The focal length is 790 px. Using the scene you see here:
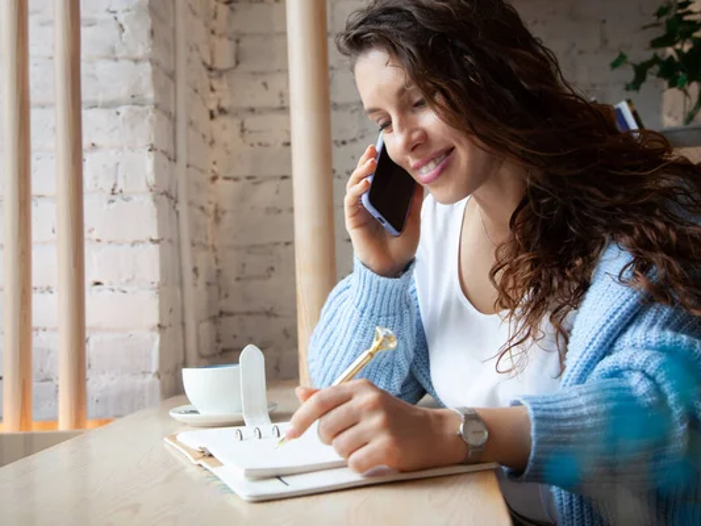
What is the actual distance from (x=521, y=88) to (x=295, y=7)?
1.68 ft

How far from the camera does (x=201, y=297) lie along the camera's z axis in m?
1.71

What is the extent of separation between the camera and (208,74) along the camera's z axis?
180 centimetres

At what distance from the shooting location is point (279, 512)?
0.52 m

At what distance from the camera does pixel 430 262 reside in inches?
43.5

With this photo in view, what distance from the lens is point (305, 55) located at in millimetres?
1294

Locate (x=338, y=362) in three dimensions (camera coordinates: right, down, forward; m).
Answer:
(-0.02, 0.14, 1.07)

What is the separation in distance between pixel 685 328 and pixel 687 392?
0.33 ft

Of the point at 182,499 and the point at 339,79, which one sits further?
the point at 339,79

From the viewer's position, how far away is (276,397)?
1348mm

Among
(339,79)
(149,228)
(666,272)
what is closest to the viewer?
(666,272)

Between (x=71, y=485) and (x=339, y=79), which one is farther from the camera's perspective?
(x=339, y=79)

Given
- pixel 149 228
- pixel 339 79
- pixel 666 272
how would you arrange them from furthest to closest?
1. pixel 339 79
2. pixel 149 228
3. pixel 666 272

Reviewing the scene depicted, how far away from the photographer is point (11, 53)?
1177 millimetres

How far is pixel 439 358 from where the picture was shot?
1.03 metres

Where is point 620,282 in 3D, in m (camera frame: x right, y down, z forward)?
(0.28, 0.02, 0.81)

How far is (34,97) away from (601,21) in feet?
4.26

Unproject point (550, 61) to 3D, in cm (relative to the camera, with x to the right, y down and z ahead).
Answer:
(25, -25, 97)

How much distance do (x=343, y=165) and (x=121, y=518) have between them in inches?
52.8

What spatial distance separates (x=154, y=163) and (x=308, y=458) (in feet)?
3.04

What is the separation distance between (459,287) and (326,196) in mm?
340

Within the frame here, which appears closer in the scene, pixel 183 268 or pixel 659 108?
pixel 183 268

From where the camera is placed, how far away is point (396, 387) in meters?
1.07
